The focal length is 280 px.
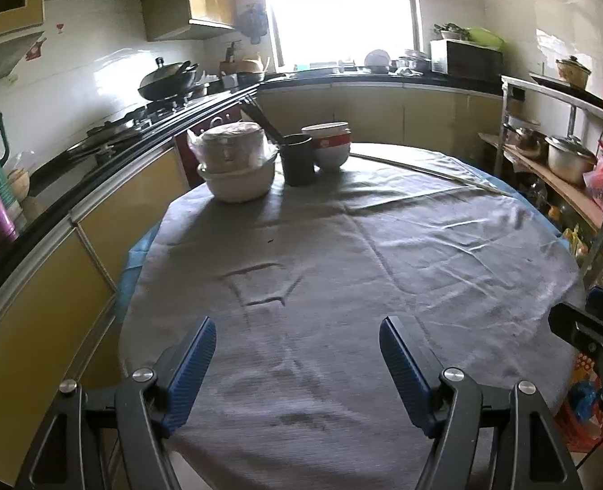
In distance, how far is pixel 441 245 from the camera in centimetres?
40.5

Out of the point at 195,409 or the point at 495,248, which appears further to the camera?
the point at 495,248

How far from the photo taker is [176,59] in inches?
55.67

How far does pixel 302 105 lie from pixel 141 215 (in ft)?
4.104

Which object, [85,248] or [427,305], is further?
[85,248]

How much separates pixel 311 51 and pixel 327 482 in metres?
2.373

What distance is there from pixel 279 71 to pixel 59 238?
6.644ft

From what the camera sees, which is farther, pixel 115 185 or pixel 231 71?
pixel 231 71

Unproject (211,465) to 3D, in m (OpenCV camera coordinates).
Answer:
(-0.085, 0.211, 0.191)

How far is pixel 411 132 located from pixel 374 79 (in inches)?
15.53

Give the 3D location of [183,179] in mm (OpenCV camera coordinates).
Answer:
(-372, -207, 798)

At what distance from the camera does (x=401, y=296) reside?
1.105 ft

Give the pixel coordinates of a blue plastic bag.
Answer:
[584, 396]

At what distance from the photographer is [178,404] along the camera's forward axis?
0.069 metres

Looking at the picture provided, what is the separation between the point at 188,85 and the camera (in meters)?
1.054

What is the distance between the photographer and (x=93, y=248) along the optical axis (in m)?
0.458

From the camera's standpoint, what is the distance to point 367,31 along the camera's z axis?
5.284 feet

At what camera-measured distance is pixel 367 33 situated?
1622 millimetres
